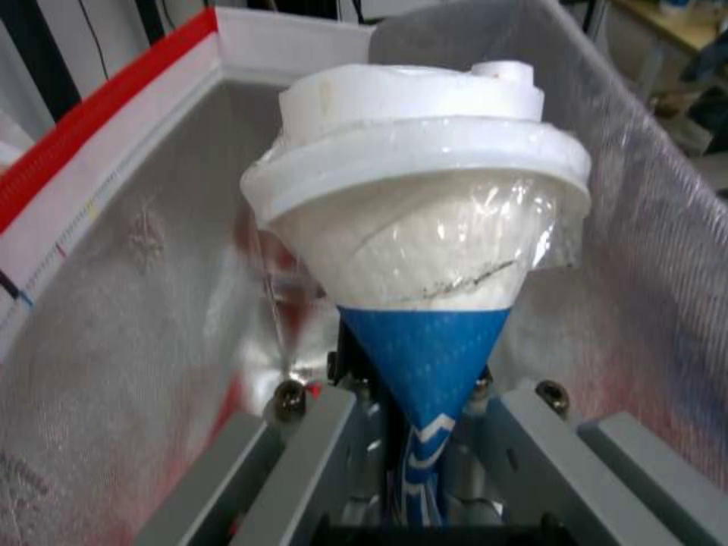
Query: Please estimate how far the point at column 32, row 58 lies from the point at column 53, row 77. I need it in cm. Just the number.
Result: 3.0
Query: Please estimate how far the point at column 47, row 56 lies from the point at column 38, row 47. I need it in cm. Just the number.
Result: 1.3
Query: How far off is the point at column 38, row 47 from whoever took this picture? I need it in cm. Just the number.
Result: 58.0
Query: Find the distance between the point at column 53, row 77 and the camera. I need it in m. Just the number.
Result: 0.604
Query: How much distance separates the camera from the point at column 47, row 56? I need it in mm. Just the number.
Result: 592
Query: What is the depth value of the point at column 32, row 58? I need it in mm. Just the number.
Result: 581
